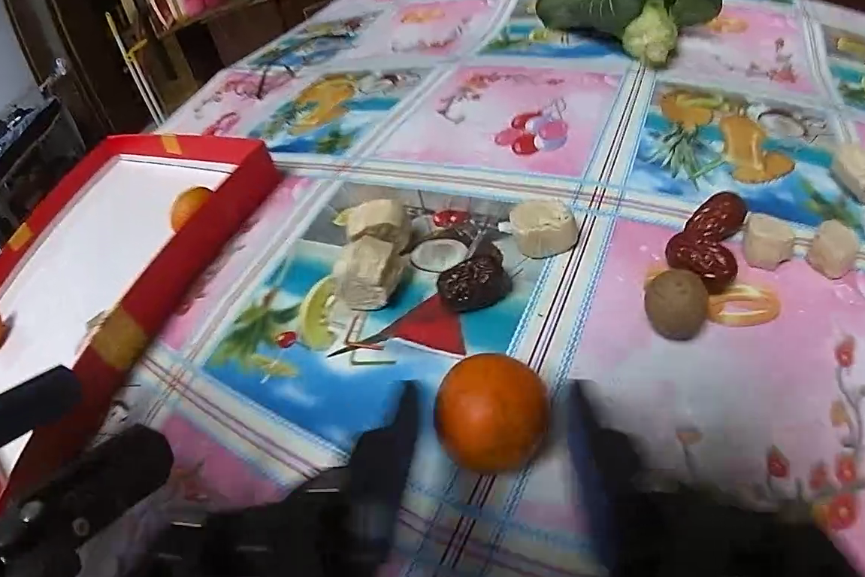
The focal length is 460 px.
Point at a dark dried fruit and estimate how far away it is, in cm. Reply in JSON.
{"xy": [476, 283], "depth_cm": 16.1}
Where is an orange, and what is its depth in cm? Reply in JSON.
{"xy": [493, 405], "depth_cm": 11.2}
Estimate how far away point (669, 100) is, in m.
0.252
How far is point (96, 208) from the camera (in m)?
0.277
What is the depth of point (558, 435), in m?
0.132
